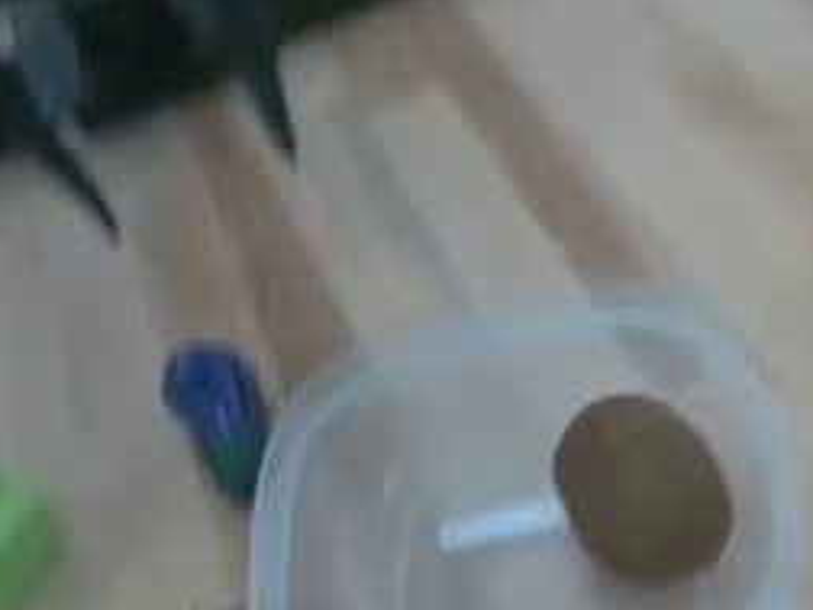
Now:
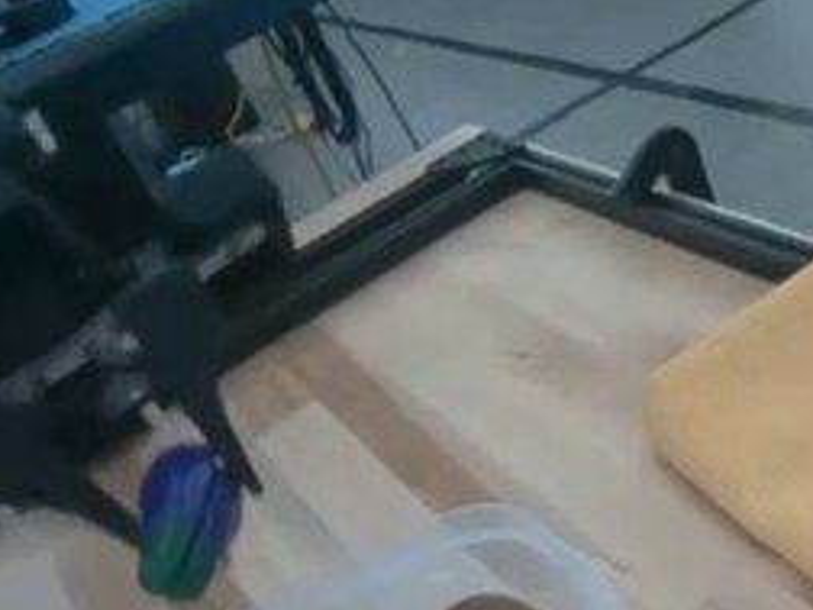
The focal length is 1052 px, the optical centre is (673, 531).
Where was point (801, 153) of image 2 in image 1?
out of view
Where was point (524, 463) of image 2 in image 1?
[677, 228]
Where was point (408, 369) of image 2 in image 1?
[552, 75]
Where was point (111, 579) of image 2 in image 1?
[189, 254]
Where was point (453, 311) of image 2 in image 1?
[613, 13]
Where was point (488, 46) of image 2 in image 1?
out of view
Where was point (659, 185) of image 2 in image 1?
out of view
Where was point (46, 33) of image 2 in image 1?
out of view
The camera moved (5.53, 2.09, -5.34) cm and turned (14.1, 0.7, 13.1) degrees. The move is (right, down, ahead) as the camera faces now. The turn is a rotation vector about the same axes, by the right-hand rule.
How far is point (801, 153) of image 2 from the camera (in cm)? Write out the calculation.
Same point in image 1: out of view, so can't triangulate
Estimated depth ≈ 270.6 cm
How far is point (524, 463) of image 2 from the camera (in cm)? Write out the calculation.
Same point in image 1: (677, 228)
Lens distortion: small
Corrected for the turn = (677, 228) rotated by (-14.1, -0.7, -13.1) degrees = (627, 501)
Shift in x = 627 − 524 = 103 px
Pixels from centre = 627 − 673 = -46 px
Depth = (focal length × move right − pixels from centre × move ahead) ÷ shift = (1052 × 5.53 − (-46) × (-5.34)) ÷ 103 = (5817.56 − 245.64) ÷ 103 = 5571.92 ÷ 103 = 54.1 cm
